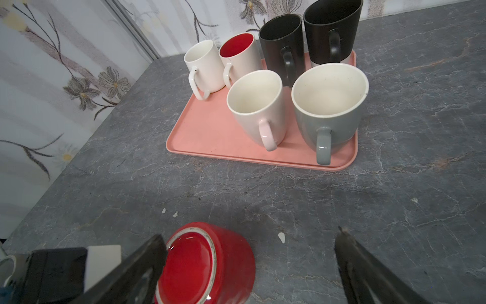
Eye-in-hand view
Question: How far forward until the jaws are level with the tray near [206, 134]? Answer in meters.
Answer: About 0.288 meters

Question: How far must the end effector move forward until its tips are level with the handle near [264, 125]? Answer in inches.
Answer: About 5.7 inches

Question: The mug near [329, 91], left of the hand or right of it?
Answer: Right

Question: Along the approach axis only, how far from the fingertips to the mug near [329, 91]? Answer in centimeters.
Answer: About 17.8 centimeters

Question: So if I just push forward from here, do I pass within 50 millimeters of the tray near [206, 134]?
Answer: No

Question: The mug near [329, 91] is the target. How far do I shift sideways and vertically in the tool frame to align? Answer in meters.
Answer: 0.113 meters right / 0.044 meters up

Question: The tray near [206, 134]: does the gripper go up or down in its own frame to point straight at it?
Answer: Down

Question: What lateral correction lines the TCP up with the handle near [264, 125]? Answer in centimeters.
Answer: 2.1 centimeters right

